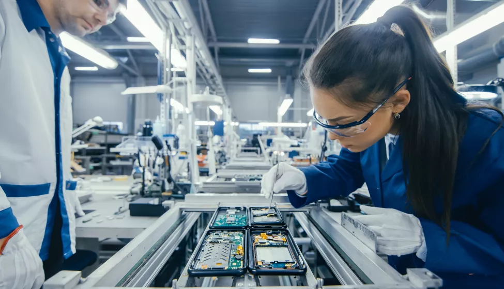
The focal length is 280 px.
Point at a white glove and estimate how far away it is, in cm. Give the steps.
Location: (394, 230)
Endpoints: (360, 209), (426, 249)
Apparent span = √((426 - 360)² + (249 - 209)²) = 77 px
Real span ≈ 13.8 cm
Depth = focal length · real span / apparent span = 280 · 13.8 / 77 = 50.2 cm
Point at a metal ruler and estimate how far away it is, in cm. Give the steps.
Location: (359, 231)
Endpoints: (341, 215), (376, 245)
Apparent span = √((376 - 341)² + (245 - 215)²) = 46 px
Real span ≈ 8.9 cm
Depth = focal length · real span / apparent span = 280 · 8.9 / 46 = 54.2 cm
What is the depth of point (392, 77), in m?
0.496
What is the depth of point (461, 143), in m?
0.504
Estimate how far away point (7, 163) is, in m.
0.581
